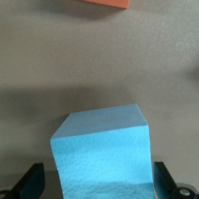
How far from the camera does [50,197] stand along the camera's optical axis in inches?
7.42

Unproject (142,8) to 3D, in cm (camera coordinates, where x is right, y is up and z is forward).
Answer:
(3.6, 7.5, 15.0)

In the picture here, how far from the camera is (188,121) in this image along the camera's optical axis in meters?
0.164

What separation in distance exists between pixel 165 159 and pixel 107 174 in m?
0.083

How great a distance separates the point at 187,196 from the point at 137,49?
0.113 meters

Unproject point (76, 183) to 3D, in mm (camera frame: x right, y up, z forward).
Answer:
(-14, -52, 116)

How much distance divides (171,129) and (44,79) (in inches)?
4.86

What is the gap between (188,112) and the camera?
162 millimetres

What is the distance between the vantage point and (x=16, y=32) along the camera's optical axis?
162 mm

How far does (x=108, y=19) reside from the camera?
154mm

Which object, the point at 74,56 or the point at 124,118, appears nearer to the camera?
the point at 124,118

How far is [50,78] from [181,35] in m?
0.119

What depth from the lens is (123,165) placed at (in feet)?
0.366

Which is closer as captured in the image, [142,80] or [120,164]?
[120,164]

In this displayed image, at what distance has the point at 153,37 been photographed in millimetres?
153

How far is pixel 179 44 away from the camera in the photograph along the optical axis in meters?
0.153

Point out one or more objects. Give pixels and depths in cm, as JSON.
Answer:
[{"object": "light blue block", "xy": [103, 160], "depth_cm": 11.2}]
